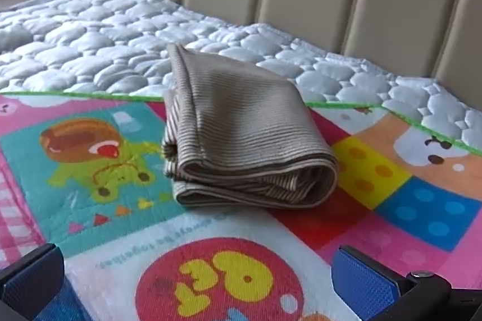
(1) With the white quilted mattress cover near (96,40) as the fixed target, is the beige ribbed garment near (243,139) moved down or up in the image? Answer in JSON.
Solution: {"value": "up"}
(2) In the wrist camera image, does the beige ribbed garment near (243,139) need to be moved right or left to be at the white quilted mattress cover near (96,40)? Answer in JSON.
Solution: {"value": "left"}
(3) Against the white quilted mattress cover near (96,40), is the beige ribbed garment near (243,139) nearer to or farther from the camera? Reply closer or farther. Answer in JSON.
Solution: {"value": "closer"}
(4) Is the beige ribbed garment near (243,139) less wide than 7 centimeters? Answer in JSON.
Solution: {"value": false}
